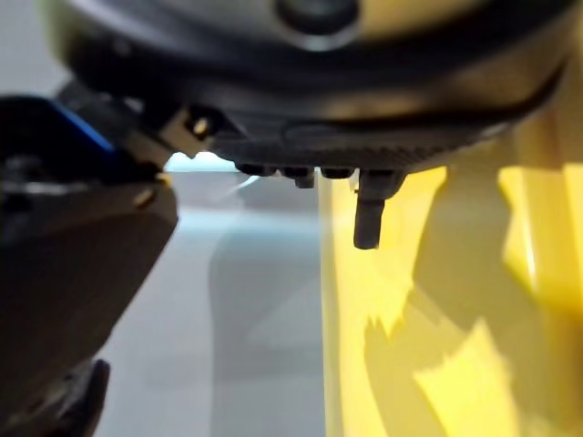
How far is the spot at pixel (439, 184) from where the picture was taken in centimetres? 12.2 cm
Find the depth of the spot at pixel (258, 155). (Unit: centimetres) 7.0 cm
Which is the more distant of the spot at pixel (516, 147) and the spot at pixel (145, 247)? the spot at pixel (516, 147)
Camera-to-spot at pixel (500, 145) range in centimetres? 8.5 cm
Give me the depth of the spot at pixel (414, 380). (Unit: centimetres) 13.5 cm
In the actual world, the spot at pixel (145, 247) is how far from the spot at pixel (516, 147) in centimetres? 10.4 cm
